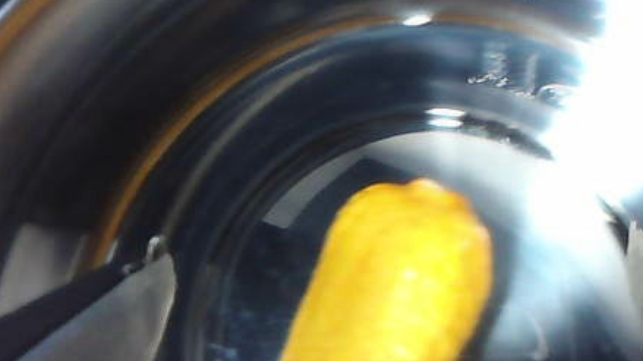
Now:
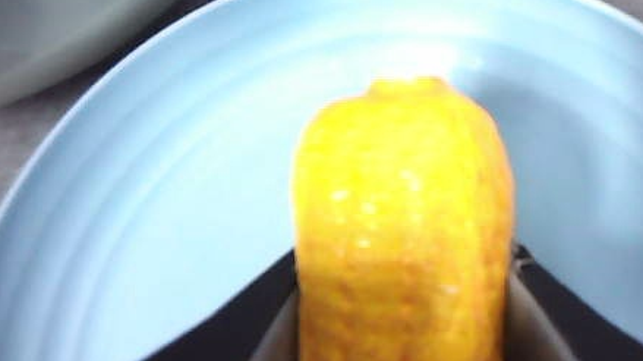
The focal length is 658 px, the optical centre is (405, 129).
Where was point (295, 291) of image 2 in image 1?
on the gripper
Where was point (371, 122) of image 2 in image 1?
moved
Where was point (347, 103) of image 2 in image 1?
moved
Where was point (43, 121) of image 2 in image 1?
out of view
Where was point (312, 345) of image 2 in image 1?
moved
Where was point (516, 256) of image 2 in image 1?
on the gripper
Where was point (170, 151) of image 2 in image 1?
out of view
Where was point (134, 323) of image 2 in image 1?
out of view
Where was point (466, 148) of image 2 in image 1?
moved
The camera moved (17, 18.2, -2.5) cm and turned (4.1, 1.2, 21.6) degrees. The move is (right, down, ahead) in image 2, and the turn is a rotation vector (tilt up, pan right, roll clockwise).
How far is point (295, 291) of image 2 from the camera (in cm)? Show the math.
Match in image 1: it moves with the camera, so can't triangulate
Depth by eye ≈ 10.7 cm
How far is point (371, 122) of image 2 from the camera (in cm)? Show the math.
Match in image 1: it moved, so can't triangulate
Depth by eye ≈ 10.5 cm
